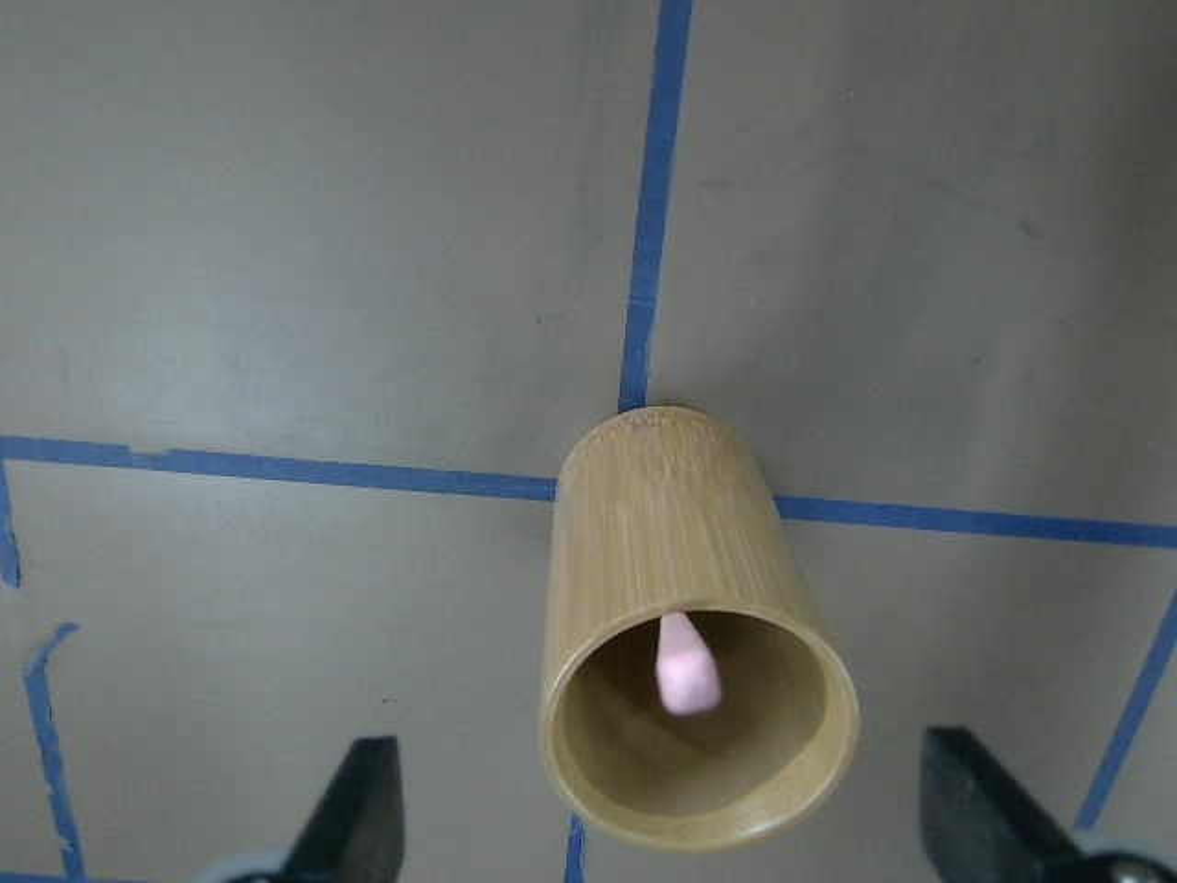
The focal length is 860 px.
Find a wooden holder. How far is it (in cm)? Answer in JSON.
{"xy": [668, 523], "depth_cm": 23.7}
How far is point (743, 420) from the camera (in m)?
0.32
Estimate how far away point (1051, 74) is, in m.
0.27
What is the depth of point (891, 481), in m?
0.33
